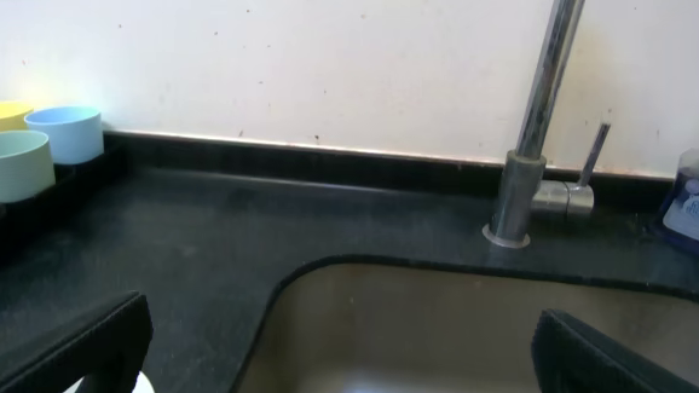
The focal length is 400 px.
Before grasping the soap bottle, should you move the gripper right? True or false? true
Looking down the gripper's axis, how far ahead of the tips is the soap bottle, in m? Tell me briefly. About 0.26 meters.
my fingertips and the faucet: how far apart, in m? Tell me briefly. The fingertips are 0.33 meters from the faucet.
